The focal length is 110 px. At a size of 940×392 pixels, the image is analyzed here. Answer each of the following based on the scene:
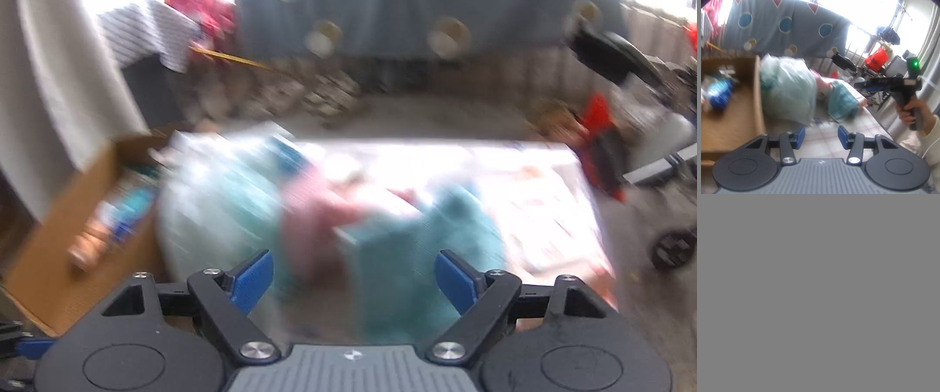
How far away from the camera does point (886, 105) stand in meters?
1.039

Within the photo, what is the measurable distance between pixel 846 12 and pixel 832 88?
1.683 meters

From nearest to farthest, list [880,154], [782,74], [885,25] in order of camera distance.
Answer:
1. [880,154]
2. [782,74]
3. [885,25]

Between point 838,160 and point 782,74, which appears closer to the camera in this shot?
point 838,160

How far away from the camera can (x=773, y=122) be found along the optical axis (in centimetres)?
29.7

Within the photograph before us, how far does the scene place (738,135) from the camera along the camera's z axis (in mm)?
224

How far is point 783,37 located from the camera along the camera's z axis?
4.080 feet

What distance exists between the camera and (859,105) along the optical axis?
1.570ft

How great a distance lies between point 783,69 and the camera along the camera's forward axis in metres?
0.275

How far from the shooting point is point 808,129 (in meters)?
0.320

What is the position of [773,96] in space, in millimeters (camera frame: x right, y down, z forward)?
(-119, -15, 270)

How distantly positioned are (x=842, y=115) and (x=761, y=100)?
28.0cm

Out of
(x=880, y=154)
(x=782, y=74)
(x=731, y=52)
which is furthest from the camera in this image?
(x=731, y=52)

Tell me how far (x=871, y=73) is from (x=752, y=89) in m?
1.285

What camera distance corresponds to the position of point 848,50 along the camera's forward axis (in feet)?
5.288

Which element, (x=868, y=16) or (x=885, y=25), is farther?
(x=868, y=16)

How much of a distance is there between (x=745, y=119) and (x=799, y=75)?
20.1 cm

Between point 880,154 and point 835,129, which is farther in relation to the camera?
point 835,129

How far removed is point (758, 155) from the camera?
6.1 cm

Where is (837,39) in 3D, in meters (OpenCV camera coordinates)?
(0.243, -0.891, 1.406)

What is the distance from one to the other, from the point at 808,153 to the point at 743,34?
1.689 metres

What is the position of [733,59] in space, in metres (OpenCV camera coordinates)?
(-0.336, -0.166, 0.314)

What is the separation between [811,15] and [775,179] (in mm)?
1606
